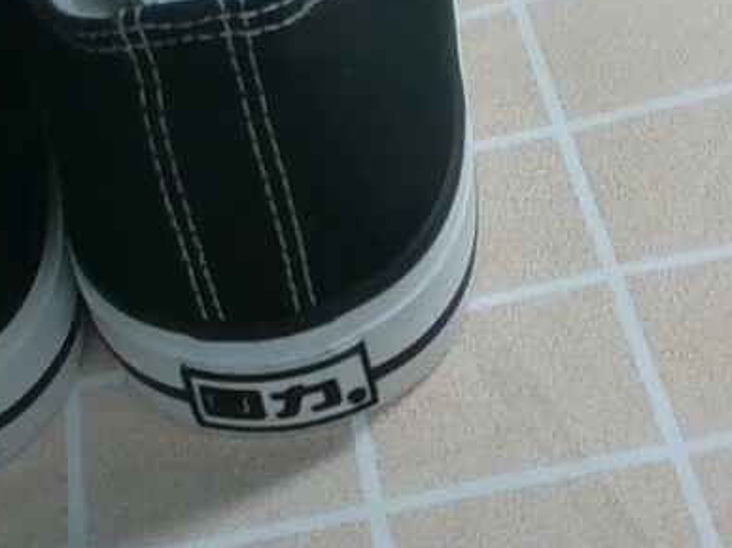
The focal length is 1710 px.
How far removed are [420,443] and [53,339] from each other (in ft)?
0.208

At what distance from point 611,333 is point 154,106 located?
3.84 inches

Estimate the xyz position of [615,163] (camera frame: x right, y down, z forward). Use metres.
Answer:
(0.046, -0.021, 0.320)

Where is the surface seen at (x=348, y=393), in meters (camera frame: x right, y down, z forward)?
(-0.003, 0.020, 0.280)

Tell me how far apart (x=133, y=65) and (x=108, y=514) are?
0.282 feet

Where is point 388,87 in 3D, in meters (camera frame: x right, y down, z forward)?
(0.003, -0.027, 0.247)

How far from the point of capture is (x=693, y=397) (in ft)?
0.927

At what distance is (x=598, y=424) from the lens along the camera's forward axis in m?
0.282

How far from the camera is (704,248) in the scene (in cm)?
30.3

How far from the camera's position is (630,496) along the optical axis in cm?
27.1

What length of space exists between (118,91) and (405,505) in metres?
0.084

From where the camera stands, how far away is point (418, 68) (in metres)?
0.252

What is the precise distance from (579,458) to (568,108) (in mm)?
83

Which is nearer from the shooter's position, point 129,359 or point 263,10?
point 263,10

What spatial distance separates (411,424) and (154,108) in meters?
0.079

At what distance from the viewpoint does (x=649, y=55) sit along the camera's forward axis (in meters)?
0.340

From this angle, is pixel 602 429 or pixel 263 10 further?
pixel 602 429

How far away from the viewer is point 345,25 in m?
0.237

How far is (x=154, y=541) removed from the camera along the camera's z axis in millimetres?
278

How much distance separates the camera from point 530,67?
0.342m
